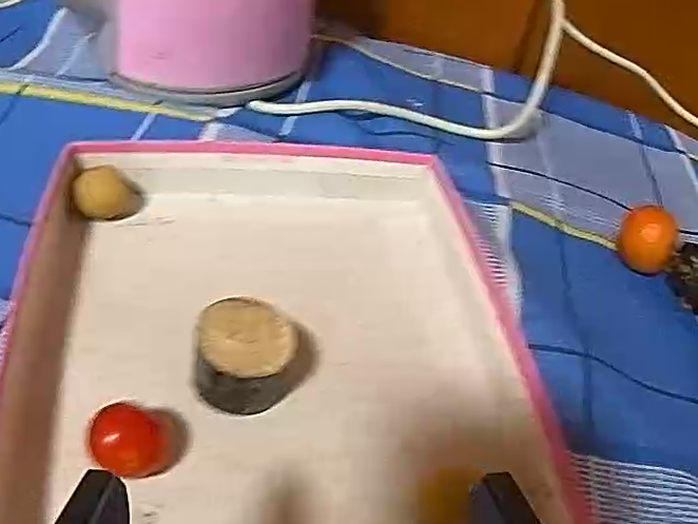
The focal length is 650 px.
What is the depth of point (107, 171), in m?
0.296
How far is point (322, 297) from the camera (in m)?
0.284
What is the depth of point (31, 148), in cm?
34.4
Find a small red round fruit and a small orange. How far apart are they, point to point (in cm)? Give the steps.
Small red round fruit: pixel (128, 438), depth ≈ 20.0 cm
Small orange: pixel (648, 233), depth ≈ 32.6 cm
Offset in the image plane ≈ 26.6 cm
Depth offset = 32.6 − 20.0 = 12.6 cm
Straight-line distance = √(offset in the image plane² + depth offset²) = √(26.6² + 12.6²) = 29.4 cm
